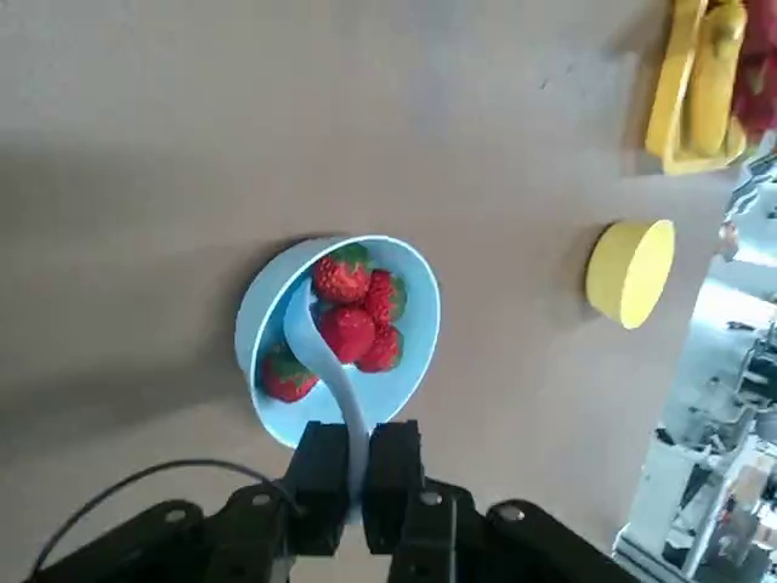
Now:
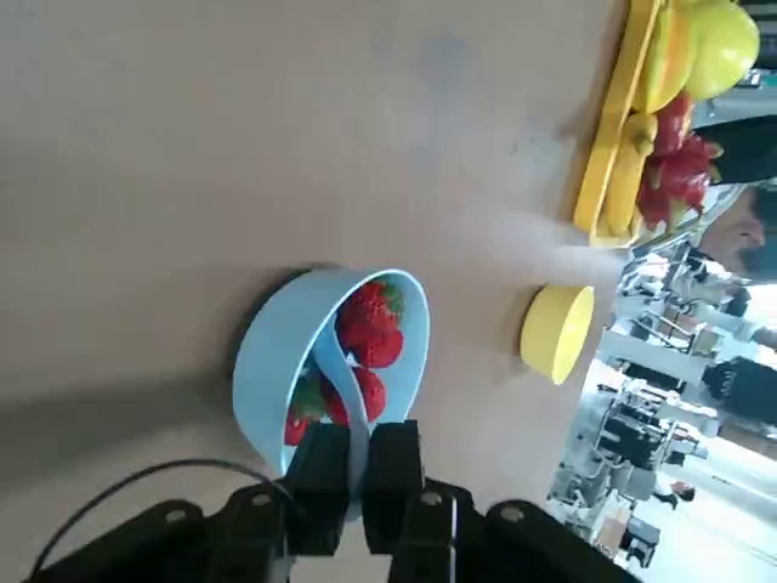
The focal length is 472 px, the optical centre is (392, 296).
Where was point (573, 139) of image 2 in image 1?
[633, 53]
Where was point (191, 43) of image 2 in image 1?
[140, 49]
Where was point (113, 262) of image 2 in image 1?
[111, 256]
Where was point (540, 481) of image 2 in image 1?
[638, 429]
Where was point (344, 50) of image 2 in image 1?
[306, 18]
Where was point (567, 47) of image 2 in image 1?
out of view
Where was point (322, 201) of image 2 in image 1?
[310, 173]
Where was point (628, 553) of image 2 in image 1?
[772, 503]
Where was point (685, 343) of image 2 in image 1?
out of view
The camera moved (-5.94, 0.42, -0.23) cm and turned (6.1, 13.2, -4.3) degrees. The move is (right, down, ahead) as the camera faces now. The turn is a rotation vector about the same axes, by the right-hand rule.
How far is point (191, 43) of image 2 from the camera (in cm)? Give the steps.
Match in image 1: (140, 49)
Lens distortion: small
With the camera's turn undone = (140, 49) rotated by (-6.1, -13.2, 4.3) degrees = (19, 53)
Parallax in x = 19 - 191 = -172 px
Pixels from centre = 19 - 392 = -373 px
Depth = (focal length * move right - pixels from centre * move ahead) / parallax = (472 * (-5.94) - (-373) * (-0.23)) / (-172) = (-2803.68 - 85.79) / (-172) = -2889.47 / (-172) = 16.8 cm
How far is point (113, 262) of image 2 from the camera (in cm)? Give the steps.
Match in image 1: (111, 256)
Lens distortion: small
With the camera's turn undone = (111, 256) rotated by (-6.1, -13.2, 4.3) degrees = (-58, 274)
Parallax in x = -58 - 113 = -171 px
Pixels from centre = -58 - 392 = -450 px
Depth = (focal length * move right - pixels from centre * move ahead) / parallax = (472 * (-5.94) - (-450) * (-0.23)) / (-171) = (-2803.68 - 103.5) / (-171) = -2907.18 / (-171) = 17.0 cm
